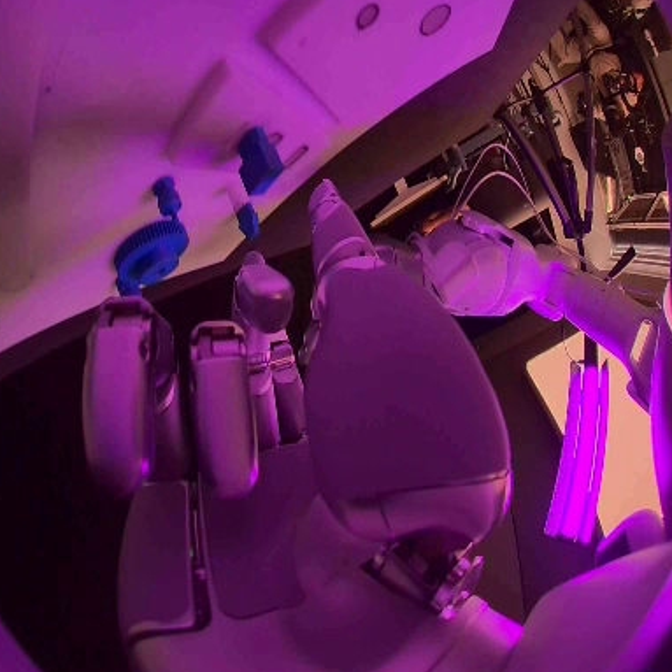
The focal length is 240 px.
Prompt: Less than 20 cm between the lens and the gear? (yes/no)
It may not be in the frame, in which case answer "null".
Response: yes

